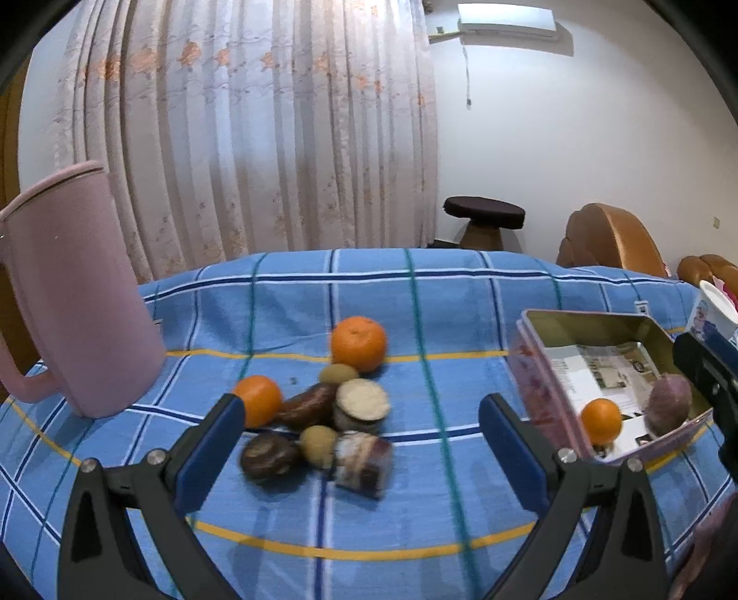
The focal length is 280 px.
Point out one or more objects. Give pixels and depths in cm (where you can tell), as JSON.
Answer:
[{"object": "blue checked cloth", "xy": [415, 522], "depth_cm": 12.3}, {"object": "pink jug", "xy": [68, 295]}]

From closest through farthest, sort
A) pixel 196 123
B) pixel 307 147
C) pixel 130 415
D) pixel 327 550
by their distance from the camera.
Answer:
pixel 327 550 → pixel 130 415 → pixel 196 123 → pixel 307 147

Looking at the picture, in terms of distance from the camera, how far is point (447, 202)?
5.903 ft

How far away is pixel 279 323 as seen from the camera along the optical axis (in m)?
0.258

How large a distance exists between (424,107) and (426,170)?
0.537 meters

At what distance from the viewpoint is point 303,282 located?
0.867ft

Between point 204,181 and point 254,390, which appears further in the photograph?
point 204,181

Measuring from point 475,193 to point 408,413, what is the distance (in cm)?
243.3

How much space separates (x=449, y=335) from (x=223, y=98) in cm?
102.7

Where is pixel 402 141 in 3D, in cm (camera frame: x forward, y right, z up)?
(165.0, 28.7, 118.8)

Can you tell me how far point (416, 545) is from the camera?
11.0 centimetres

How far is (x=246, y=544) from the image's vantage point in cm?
10.7

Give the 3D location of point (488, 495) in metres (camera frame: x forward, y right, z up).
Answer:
(0.130, 0.076, -0.107)

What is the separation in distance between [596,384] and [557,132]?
7.891 ft

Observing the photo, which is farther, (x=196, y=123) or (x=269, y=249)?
(x=269, y=249)

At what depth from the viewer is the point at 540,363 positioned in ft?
0.554

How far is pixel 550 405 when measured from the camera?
14.8 cm

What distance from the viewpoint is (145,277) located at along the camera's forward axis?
2.134ft
